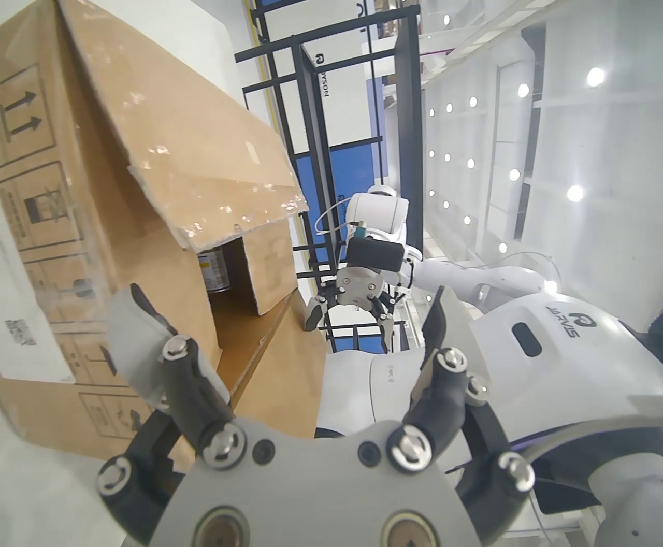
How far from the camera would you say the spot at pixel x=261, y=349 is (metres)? 0.249 metres
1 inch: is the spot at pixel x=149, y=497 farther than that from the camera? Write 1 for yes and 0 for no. 1
